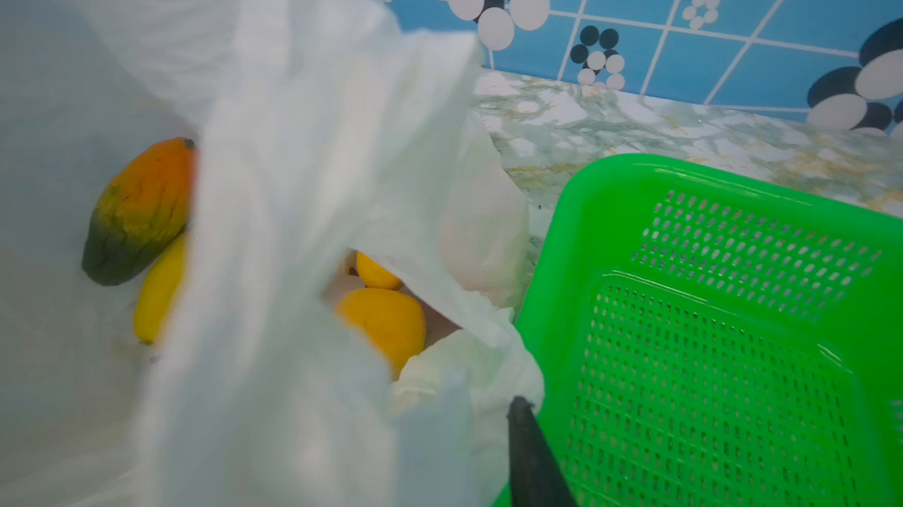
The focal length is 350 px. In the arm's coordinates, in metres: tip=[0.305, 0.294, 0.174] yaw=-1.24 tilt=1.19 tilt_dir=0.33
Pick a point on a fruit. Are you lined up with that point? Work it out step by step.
Fruit: pixel (141, 209)
Going straight down, the gripper lands at: (474, 487)
Gap right in the picture ≈ -0.227 m
Gap up in the picture ≈ 0.140 m
Picture right, in the arm's axes = (cos(yaw), sin(yaw)) = (cos(-1.24), sin(-1.24)) = (0.325, -0.946)
Picture up, in the arm's axes = (-sin(yaw), cos(yaw)) = (0.946, 0.325)
Move = gap right · picture right + gap up · picture up = -0.227 · (0.325, -0.946) + 0.140 · (0.946, 0.325) = (0.059, 0.260) m
Target = tip + move = (0.305, 0.294) + (0.059, 0.260) = (0.364, 0.554) m
Distance to move = √(0.059² + 0.260²) = 0.267 m
Lined up (within 0.02 m)? 0.267 ≥ 0.02, so no
